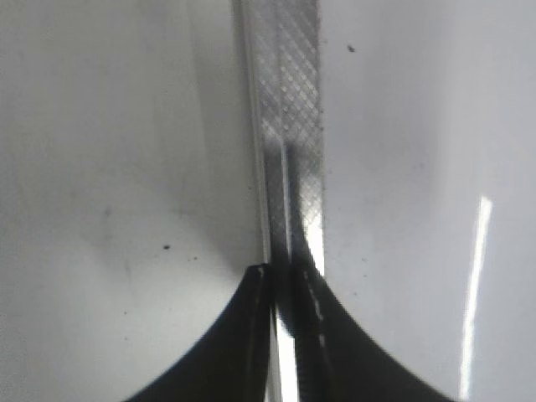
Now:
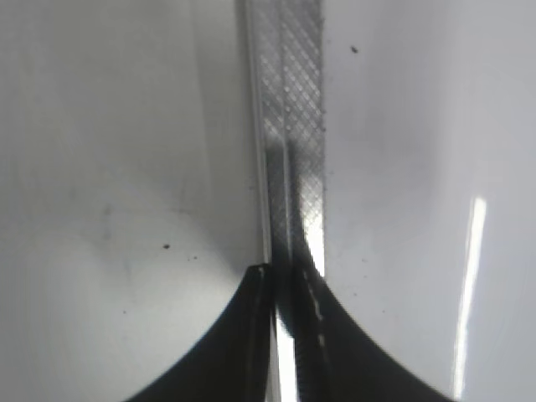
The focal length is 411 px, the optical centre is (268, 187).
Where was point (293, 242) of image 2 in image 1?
[292, 242]
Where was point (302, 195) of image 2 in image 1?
[301, 195]
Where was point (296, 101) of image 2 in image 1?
[294, 101]
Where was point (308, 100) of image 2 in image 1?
[306, 100]
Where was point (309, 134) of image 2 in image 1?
[307, 134]
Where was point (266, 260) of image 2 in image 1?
[266, 260]
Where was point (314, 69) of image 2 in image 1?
[311, 68]
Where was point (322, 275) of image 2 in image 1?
[322, 274]
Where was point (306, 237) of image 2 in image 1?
[305, 237]
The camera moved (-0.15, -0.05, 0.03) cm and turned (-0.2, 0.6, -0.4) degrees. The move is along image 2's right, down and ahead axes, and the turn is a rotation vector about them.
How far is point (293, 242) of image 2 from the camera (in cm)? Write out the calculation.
Match in image 1: (292, 242)
Lens distortion: small
With the camera's turn undone = (292, 242) rotated by (0.2, -0.6, 0.4) degrees = (287, 241)
Shift in x = 287 - 293 = -6 px, too small to triangulate
Depth ≈ 11.5 cm
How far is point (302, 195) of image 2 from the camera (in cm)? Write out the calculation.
Match in image 1: (301, 195)
Lens distortion: small
With the camera's turn undone = (301, 195) rotated by (0.2, -0.6, 0.4) degrees = (297, 194)
Shift in x = 297 - 302 = -5 px, too small to triangulate
Depth ≈ 11.1 cm
